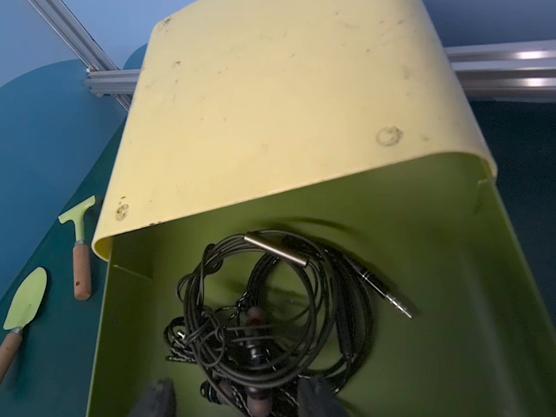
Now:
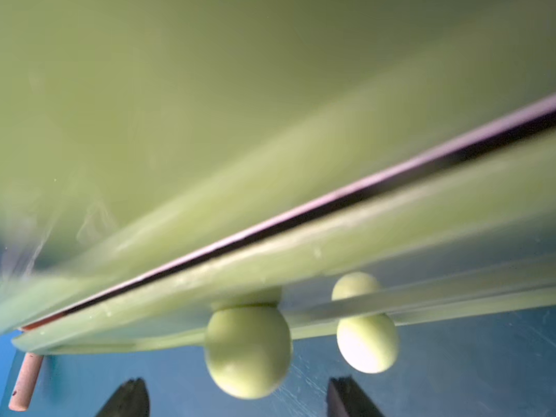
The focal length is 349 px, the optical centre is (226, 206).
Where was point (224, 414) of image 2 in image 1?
hidden
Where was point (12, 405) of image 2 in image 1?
out of view
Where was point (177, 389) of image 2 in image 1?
hidden
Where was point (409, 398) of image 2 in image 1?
hidden
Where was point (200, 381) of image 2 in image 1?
hidden
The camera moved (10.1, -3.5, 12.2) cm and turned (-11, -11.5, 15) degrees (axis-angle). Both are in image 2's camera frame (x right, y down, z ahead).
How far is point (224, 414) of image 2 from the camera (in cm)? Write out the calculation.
Match in image 1: hidden, so can't triangulate
Estimated depth ~ 24.1 cm
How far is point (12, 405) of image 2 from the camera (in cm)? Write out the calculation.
Match in image 1: out of view, so can't triangulate
Estimated depth ~ 43.5 cm
